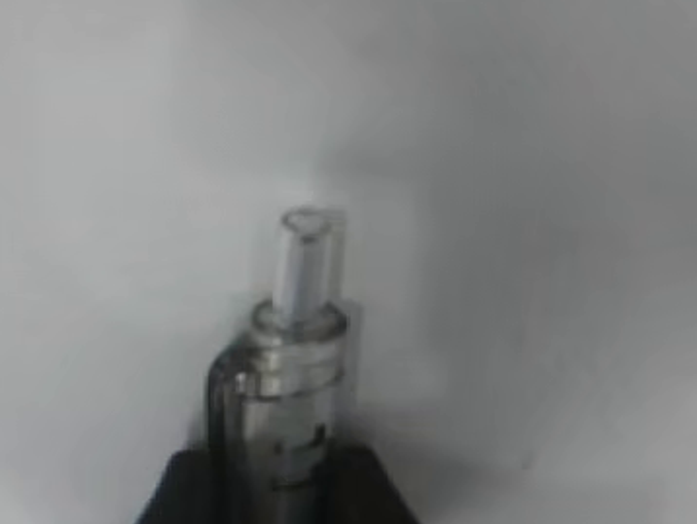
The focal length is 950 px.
The spot at pixel [51, 380] — depth, in inches? Number only.
=> 4.4
What is the depth value of the spot at pixel [388, 476], in inches? Number only.
=> 4.5
From where this photo was taken, how far away is the spot at pixel [248, 509], in inches? Number only.
=> 4.3
Judging from the image, how far is the spot at pixel [662, 322] from the spot at pixel [567, 258], in inches? Number only.
=> 0.5
Could you estimate how far the spot at pixel [567, 258] is from the camera, in inches? Number only.
=> 4.1
How far off is the spot at pixel [662, 322] from whoever took this picture, in inches? Number only.
=> 4.2
The spot at pixel [540, 164] — depth, in inches? Number only.
=> 3.9
Estimate the real-world distance between the spot at pixel [540, 164] and the spot at pixel [571, 191]. Report lengths in inches. Number only.
=> 0.2
